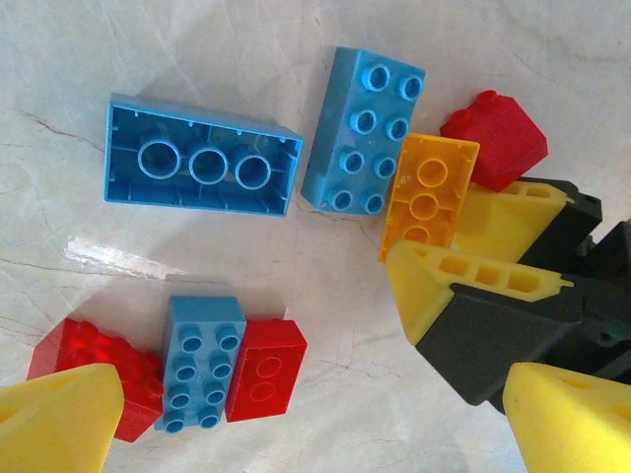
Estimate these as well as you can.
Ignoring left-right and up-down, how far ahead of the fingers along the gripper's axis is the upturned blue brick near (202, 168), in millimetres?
approx. 64 millimetres

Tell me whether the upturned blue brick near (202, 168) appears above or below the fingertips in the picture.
above

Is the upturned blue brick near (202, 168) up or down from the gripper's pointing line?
up

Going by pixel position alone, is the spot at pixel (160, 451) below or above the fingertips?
below

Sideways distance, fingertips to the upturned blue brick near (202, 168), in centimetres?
left 3.8 centimetres

